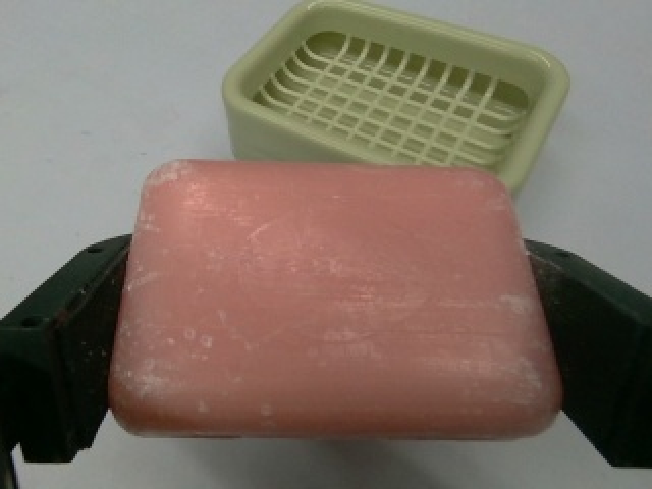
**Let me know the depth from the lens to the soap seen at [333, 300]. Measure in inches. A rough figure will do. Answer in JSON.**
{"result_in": 3}

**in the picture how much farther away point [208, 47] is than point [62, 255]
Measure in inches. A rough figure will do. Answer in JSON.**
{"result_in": 3}

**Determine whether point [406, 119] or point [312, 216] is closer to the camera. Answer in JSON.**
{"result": "point [312, 216]"}

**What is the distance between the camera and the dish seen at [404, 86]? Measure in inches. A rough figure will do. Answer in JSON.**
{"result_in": 8}

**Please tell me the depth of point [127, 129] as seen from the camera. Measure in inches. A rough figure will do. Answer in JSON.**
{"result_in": 8}

